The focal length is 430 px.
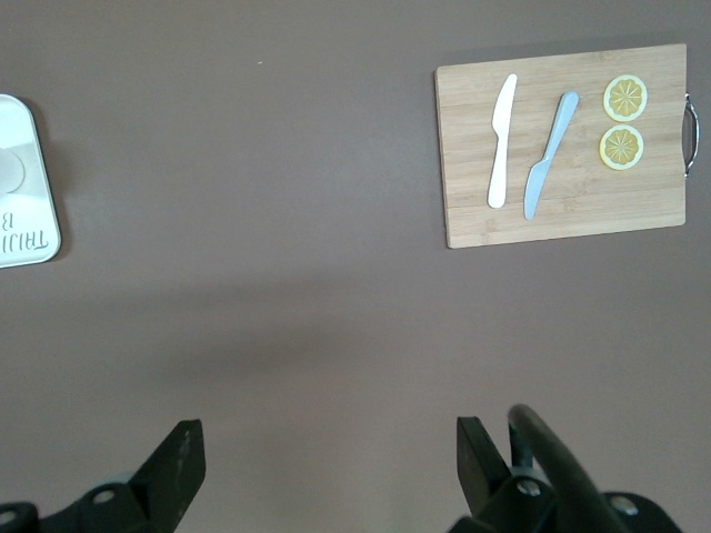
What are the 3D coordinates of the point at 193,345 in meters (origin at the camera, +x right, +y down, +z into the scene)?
(-0.233, 0.110, 0.608)

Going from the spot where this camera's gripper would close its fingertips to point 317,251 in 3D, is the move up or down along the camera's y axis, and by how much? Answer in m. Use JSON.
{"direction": "up", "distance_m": 0.083}

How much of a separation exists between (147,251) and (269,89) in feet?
0.91

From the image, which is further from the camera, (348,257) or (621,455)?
(621,455)

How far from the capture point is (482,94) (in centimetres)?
55.9

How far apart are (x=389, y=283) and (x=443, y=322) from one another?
96 mm

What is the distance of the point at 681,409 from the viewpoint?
0.64 meters

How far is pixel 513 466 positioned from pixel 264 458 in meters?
0.59

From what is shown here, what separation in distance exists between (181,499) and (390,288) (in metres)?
0.48

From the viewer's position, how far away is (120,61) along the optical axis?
22.03 inches

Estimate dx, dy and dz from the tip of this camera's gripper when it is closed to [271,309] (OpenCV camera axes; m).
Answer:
(-0.111, -0.002, 0.440)

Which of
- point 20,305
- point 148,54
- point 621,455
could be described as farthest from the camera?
point 621,455

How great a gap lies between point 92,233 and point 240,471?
1.311 ft

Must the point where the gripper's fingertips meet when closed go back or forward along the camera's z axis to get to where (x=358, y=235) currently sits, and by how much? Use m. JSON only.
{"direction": "forward", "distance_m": 0.430}

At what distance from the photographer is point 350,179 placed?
58.4 centimetres

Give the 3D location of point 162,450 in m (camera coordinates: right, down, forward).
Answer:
(-0.058, 0.054, 0.126)

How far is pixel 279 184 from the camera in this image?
583 millimetres

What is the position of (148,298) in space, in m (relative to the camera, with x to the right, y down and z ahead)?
(-0.293, 0.042, 0.598)

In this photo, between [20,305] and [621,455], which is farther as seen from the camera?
[621,455]

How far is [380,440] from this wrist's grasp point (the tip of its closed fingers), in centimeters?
50.8

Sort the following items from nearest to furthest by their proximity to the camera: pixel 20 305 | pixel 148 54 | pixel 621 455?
1. pixel 148 54
2. pixel 20 305
3. pixel 621 455

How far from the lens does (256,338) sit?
608 mm

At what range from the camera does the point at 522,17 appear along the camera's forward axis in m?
0.56

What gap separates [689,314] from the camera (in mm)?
617

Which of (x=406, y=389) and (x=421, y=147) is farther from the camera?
(x=406, y=389)

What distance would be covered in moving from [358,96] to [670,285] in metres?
0.52

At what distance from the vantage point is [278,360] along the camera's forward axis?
2.011 ft
